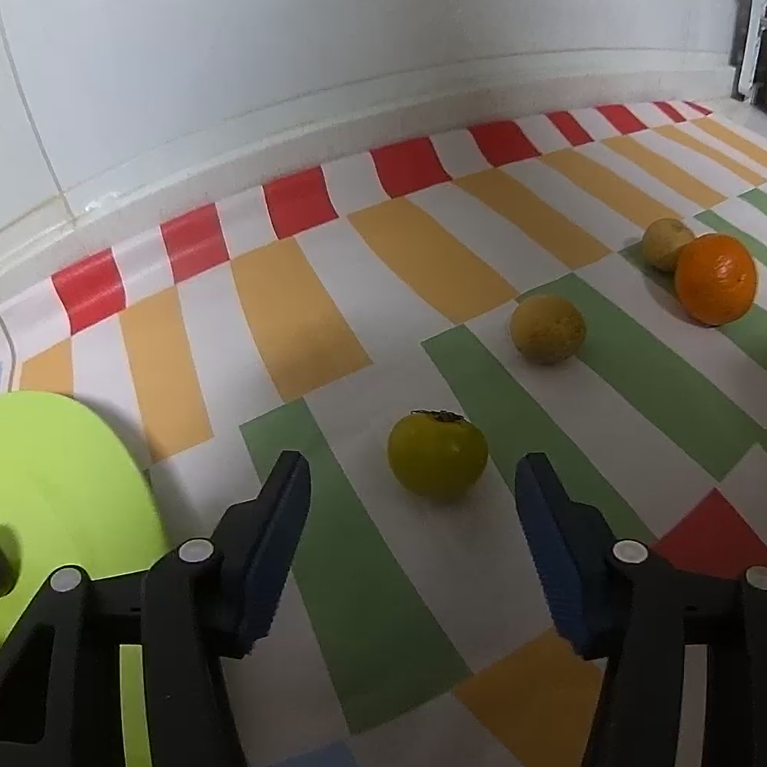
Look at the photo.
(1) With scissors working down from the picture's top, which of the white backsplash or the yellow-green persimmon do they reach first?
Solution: the white backsplash
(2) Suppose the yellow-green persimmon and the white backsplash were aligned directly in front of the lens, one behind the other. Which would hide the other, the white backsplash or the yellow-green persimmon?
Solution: the yellow-green persimmon
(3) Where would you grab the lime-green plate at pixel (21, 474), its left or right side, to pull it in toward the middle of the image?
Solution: right
